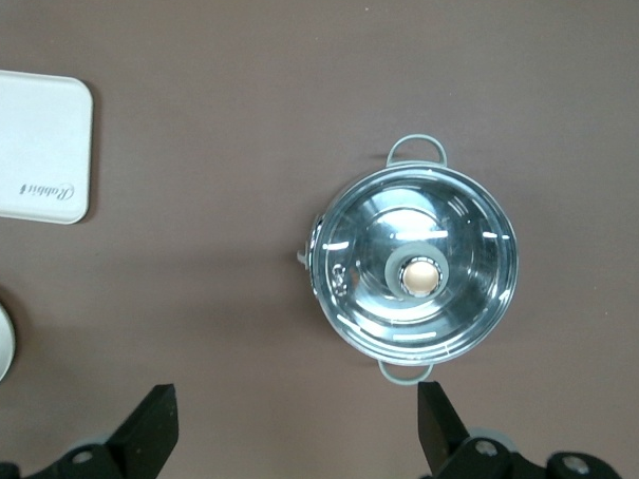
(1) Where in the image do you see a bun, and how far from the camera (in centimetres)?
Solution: This photo doesn't show any bun.
(2) Please determine how far apart the pot at pixel (407, 271) and the surface at (567, 200) are. Answer in centimetres. Roughly is fine.
Solution: approximately 32 centimetres
